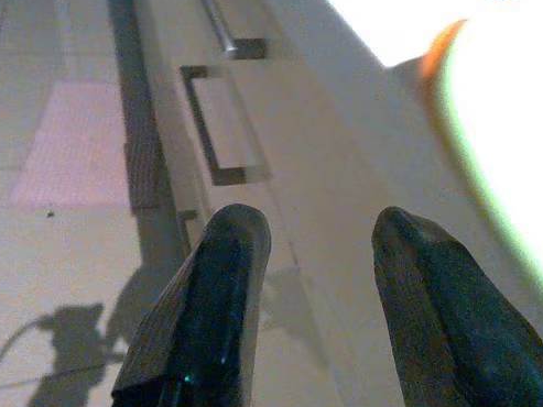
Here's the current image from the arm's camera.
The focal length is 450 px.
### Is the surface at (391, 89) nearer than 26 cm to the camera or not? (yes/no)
Yes

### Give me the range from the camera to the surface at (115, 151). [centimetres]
110.0 cm

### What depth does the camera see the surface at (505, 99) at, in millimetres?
115 mm

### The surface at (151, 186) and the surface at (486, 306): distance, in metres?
1.022 m

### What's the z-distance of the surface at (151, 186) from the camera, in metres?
1.036 m

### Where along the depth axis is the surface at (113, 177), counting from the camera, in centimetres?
104.0 cm

